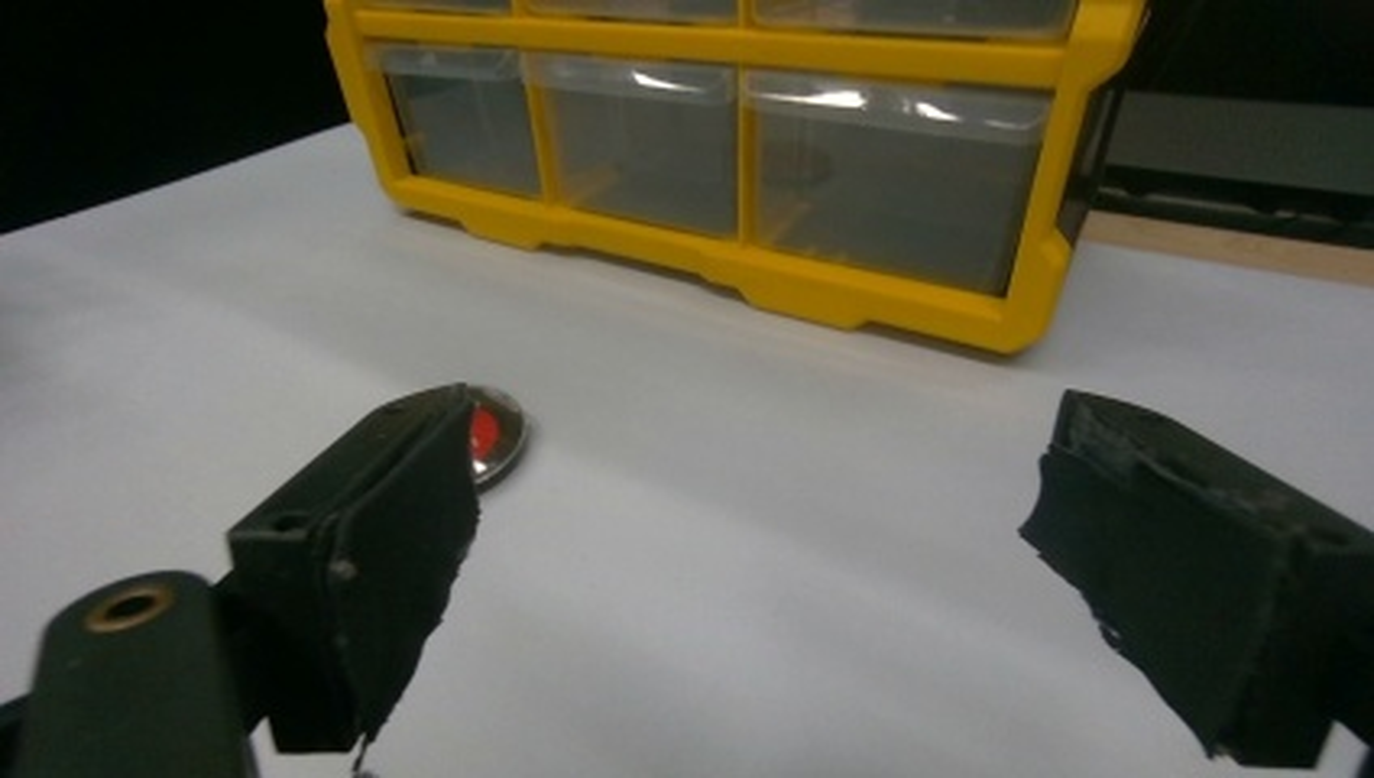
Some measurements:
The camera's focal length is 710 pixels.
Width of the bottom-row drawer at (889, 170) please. Approximately 0.079 m.
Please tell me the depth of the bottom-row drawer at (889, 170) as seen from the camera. Approximately 0.283 m.
